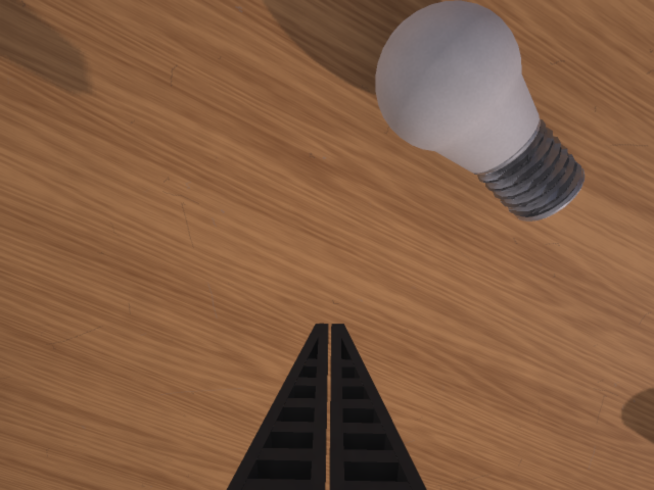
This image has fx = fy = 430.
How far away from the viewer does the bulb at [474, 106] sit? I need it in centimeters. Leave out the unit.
11

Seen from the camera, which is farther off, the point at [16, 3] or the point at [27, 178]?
point at [27, 178]

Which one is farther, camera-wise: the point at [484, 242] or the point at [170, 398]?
point at [170, 398]

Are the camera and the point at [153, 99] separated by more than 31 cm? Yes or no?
No

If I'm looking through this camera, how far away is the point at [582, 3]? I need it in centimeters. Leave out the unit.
14

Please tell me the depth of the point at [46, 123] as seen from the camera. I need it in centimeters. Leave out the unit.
16

